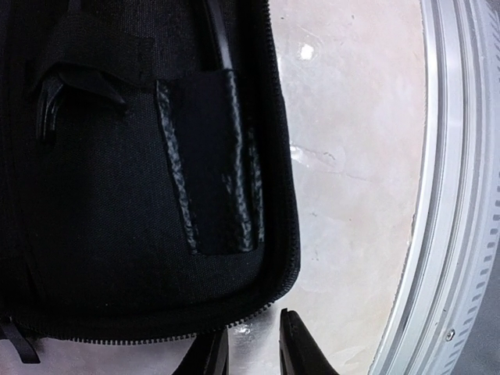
The distance from the fingertips to the black case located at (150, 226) is 5.2cm.
